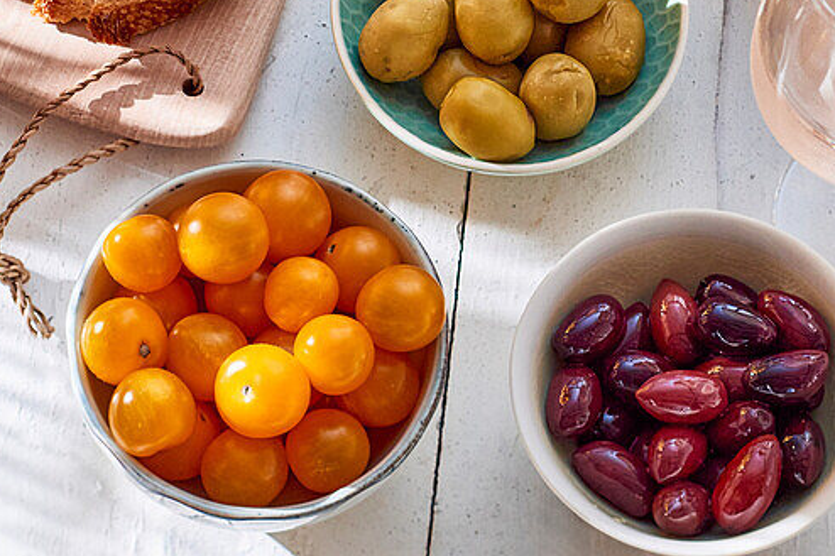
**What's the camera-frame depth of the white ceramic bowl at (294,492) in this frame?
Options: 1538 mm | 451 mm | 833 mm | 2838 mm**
833 mm

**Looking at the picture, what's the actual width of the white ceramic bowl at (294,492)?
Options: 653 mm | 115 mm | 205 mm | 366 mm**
115 mm

